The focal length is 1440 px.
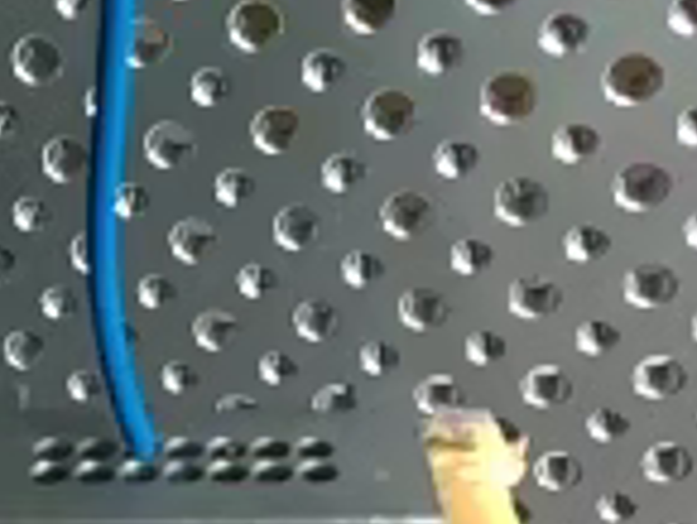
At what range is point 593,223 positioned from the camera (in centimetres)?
26.3

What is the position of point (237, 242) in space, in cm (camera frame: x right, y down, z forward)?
(-2.1, -0.4, 26.9)

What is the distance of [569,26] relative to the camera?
249 millimetres

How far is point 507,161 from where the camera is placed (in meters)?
0.26

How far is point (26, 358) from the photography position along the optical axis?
0.29m

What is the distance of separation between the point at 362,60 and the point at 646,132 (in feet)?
0.16

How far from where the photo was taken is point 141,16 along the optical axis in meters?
0.25

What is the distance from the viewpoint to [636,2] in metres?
0.24

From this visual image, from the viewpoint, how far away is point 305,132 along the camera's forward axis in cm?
25.7

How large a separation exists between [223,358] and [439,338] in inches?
1.65

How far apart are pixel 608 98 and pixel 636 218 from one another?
2.4 centimetres

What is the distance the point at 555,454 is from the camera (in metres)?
0.29

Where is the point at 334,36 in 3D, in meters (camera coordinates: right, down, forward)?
(-0.003, -0.039, 0.248)

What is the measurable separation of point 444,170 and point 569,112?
0.078 ft

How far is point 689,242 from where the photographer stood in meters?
0.26

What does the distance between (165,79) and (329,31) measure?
0.099 ft

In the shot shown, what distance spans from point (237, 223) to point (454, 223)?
0.04 metres

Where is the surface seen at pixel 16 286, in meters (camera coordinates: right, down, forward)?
(-0.065, 0.005, 0.277)
